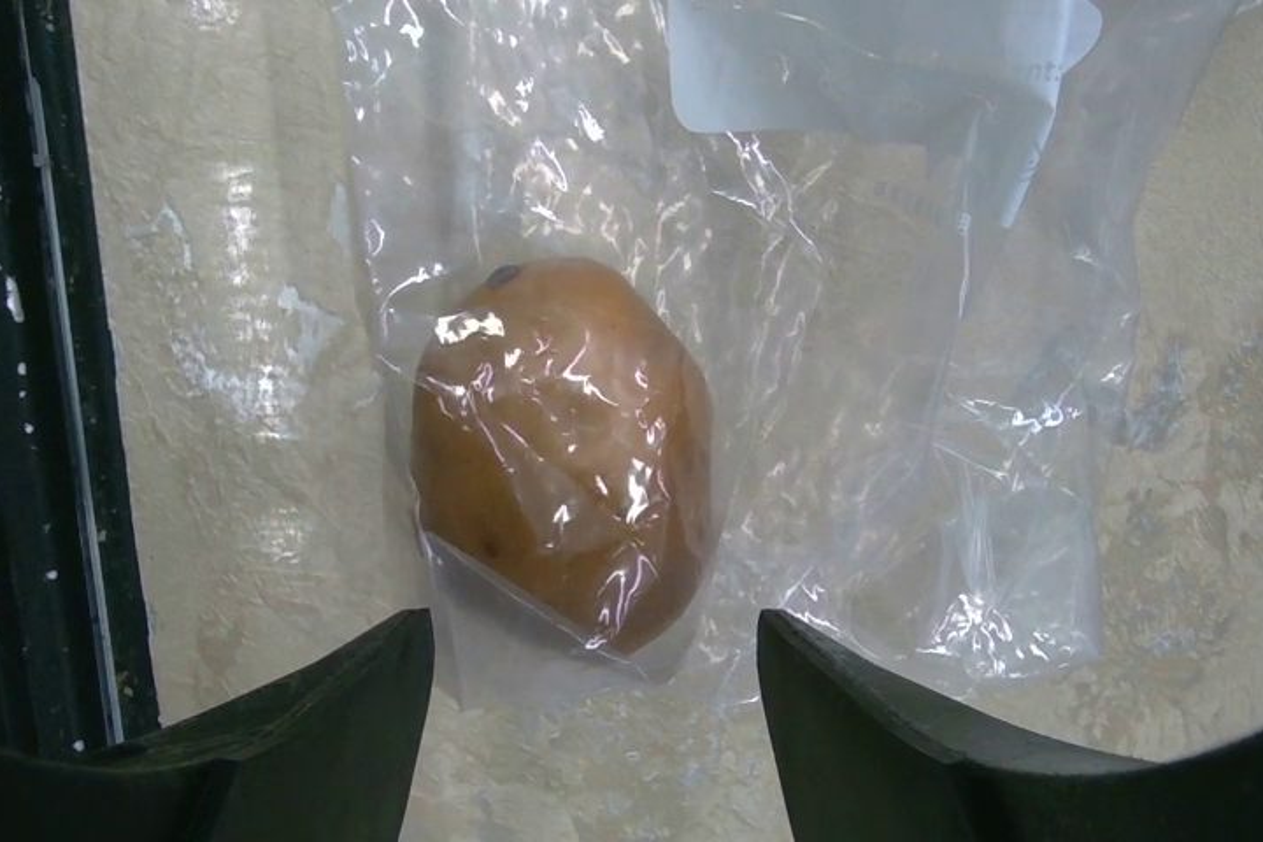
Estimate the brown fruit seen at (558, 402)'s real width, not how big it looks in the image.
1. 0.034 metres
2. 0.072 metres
2.
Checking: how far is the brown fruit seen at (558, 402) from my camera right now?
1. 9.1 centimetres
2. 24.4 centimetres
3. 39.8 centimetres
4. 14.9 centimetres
4.
